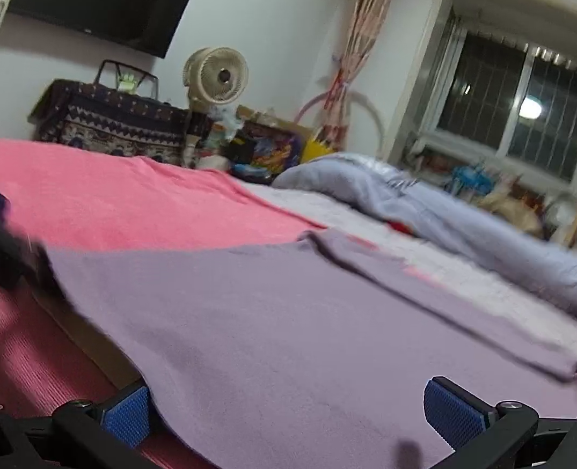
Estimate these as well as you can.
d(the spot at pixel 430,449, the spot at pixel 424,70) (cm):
300
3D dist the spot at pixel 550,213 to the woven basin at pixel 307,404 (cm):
Not visible.
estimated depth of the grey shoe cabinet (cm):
No grey shoe cabinet in view.
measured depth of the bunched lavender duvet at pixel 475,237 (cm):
106
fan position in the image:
216,73
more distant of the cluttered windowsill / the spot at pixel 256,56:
cluttered windowsill
